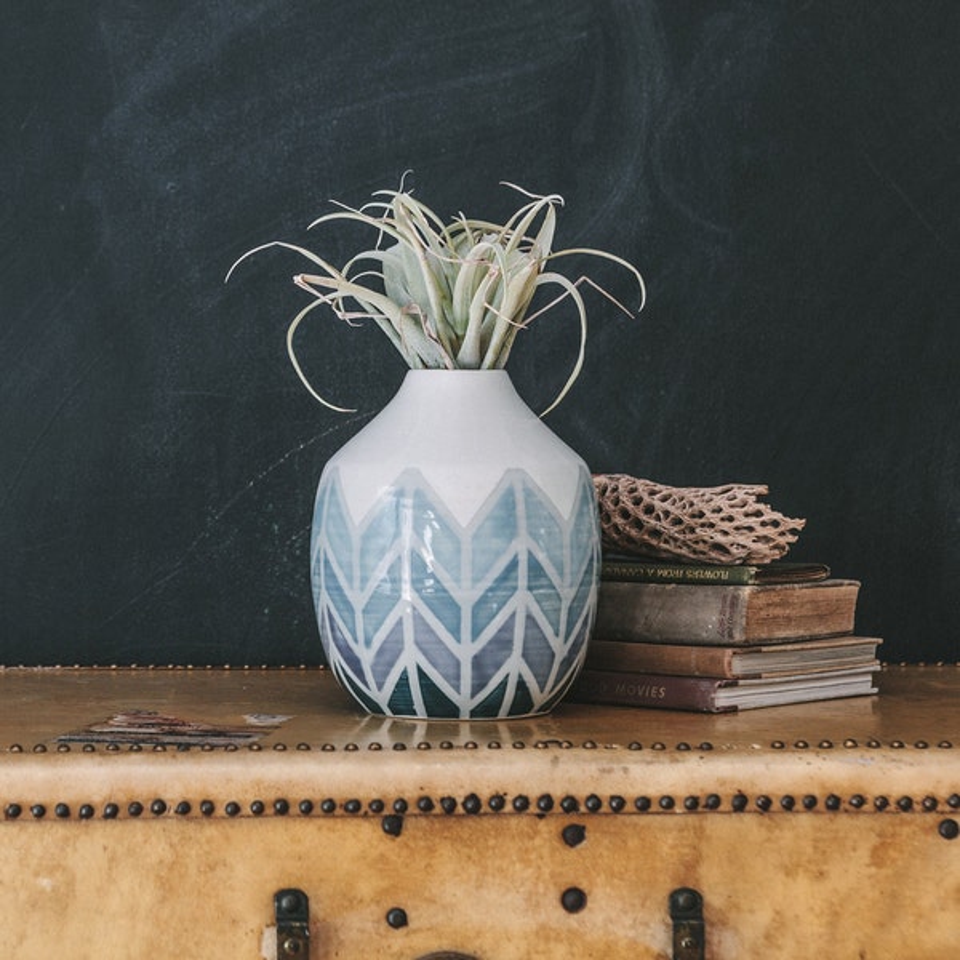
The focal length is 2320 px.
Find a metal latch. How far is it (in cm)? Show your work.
Position in the image: (688, 924)
Edge pixels: (685, 887), (692, 959)
Size in the image = sqrt((692 - 685)**2 + (959 - 887)**2) = 72 px
Real size ~ 4.4 cm
Distance from the camera = focal length * real size / size in the image = 2320 * 4.4 / 72 = 141.8 cm
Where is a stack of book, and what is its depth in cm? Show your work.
Position in the image: (724, 639)
Edge pixels: (592, 639), (877, 639)
Size in the image = 877 - 592 = 285 px
Real size ~ 19.8 cm
Distance from the camera = focal length * real size / size in the image = 2320 * 19.8 / 285 = 161.2 cm
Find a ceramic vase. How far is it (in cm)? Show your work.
Position in the image: (455, 556)
Edge pixels: (455, 716), (458, 370)
Size in the image = sqrt((458 - 455)**2 + (716 - 370)**2) = 346 px
Real size ~ 22.6 cm
Distance from the camera = focal length * real size / size in the image = 2320 * 22.6 / 346 = 151.5 cm
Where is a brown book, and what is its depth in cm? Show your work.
Position in the image: (716, 692)
Edge pixels: (568, 695), (876, 688)
Size in the image = sqrt((876 - 568)**2 + (695 - 688)**2) = 308 px
Real size ~ 21.2 cm
Distance from the camera = focal length * real size / size in the image = 2320 * 21.2 / 308 = 159.7 cm
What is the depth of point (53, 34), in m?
1.891
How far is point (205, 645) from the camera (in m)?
1.912
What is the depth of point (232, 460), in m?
1.910
